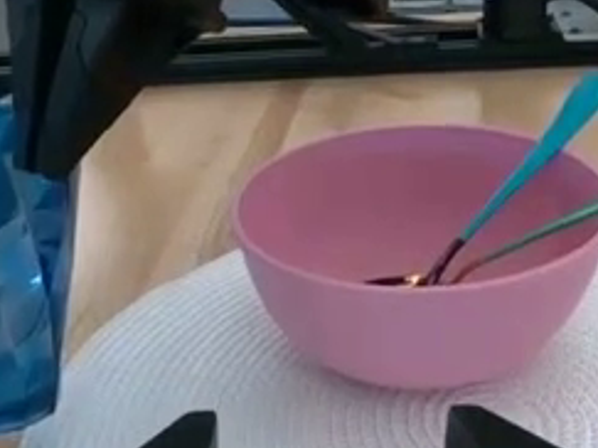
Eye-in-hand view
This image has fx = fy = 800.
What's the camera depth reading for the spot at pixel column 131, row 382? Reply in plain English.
I'd say 13.5 inches.

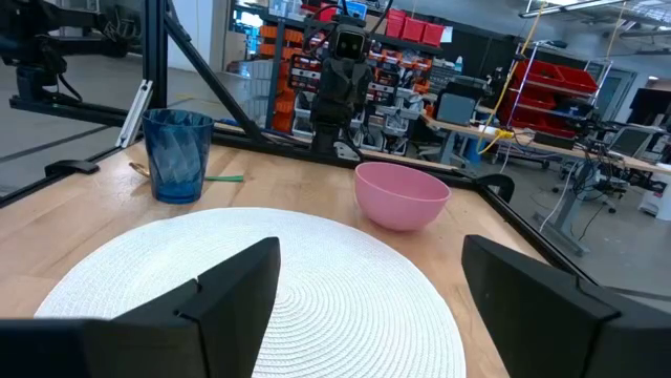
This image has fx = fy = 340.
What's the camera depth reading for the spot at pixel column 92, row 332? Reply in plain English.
I'd say 1.4 inches.

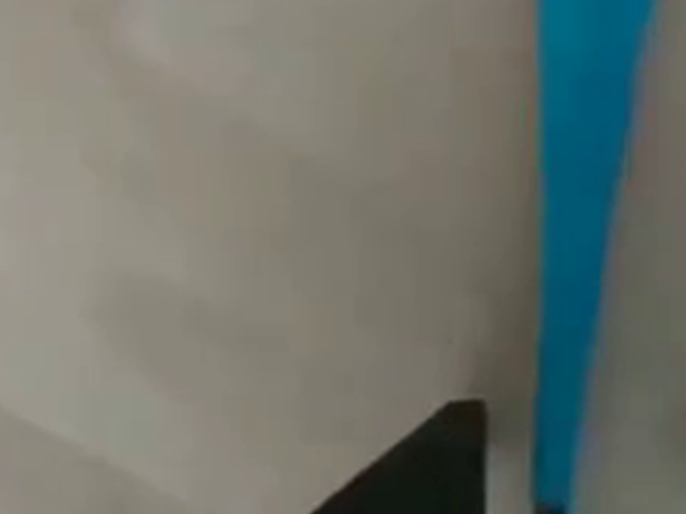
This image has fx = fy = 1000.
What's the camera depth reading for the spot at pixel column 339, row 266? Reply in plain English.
I'd say 4.2 inches.

